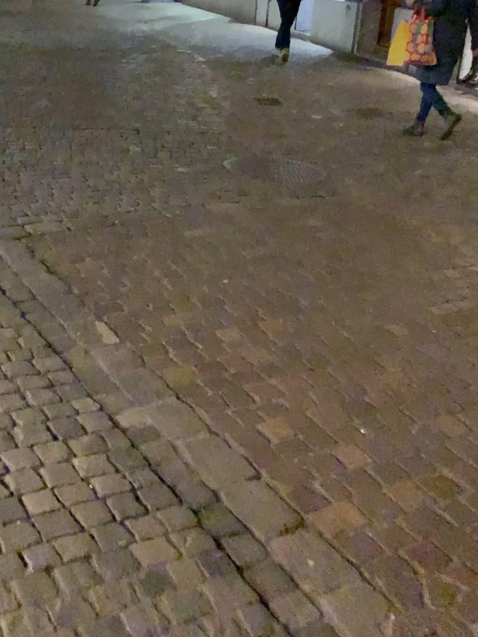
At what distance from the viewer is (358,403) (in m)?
2.66

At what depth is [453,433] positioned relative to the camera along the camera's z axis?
2.54m

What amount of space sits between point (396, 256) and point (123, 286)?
1442 mm

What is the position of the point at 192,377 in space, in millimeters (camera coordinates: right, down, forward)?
(-159, 199, 2722)

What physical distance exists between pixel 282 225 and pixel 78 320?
1.59 m

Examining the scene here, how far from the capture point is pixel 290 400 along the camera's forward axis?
8.66 feet

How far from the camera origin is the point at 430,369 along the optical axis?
2929mm

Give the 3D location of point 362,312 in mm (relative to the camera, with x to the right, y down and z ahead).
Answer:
(507, -23, 3341)

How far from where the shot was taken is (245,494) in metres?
2.18

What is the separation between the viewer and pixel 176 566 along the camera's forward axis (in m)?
1.89

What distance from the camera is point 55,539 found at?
1914 millimetres

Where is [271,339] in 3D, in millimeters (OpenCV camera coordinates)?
(122, 78, 3028)

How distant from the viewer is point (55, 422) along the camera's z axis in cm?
239

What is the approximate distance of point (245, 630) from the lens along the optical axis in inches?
68.3

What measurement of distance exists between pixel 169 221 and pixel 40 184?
930 millimetres
